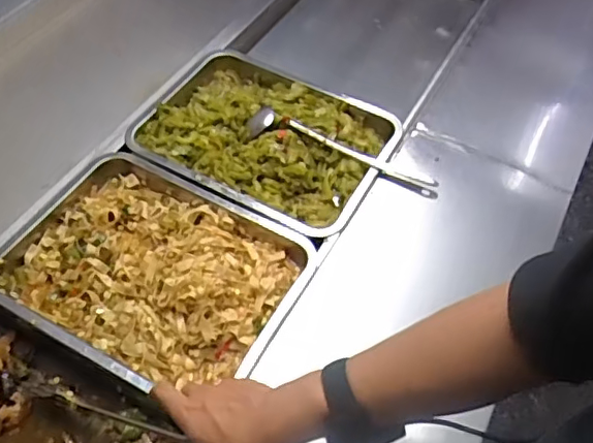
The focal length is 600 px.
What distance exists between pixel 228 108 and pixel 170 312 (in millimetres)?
358

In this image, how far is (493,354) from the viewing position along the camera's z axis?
433 millimetres

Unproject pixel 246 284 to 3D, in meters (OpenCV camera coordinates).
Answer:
(-0.061, 0.077, 0.727)

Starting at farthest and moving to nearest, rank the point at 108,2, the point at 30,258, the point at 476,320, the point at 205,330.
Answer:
the point at 108,2
the point at 30,258
the point at 205,330
the point at 476,320

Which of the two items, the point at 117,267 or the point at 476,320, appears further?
the point at 117,267

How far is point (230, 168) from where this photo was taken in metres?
0.862

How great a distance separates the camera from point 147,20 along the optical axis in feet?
3.549

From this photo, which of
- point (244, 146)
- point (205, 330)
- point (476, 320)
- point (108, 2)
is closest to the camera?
point (476, 320)

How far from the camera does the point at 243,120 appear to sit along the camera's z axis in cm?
90.8

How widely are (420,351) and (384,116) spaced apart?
560mm

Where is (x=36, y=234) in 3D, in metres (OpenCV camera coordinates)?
(-0.338, 0.017, 0.783)

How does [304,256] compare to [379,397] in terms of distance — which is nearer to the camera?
[379,397]

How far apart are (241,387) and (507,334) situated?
249 mm

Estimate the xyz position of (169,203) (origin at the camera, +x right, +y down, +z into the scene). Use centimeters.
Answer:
(-17.3, -2.4, 81.9)

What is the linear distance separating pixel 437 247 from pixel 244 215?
0.284 meters

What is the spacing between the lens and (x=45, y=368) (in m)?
0.695

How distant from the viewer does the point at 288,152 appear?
0.856m

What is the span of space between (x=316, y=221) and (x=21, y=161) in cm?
54.6

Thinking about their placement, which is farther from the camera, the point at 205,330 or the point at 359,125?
the point at 359,125

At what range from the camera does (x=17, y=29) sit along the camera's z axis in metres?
1.047

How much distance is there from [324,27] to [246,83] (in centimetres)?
37.4

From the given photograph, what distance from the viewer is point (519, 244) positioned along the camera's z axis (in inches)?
33.69

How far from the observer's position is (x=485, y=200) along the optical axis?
85.7 centimetres
